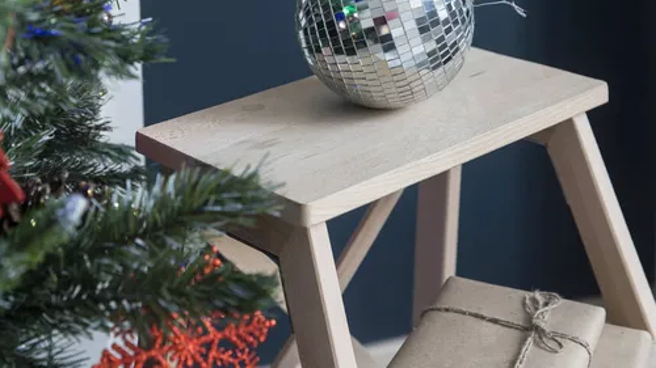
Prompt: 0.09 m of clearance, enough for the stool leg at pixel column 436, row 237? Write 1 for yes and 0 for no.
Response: 1

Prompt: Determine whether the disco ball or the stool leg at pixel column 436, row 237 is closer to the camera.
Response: the disco ball

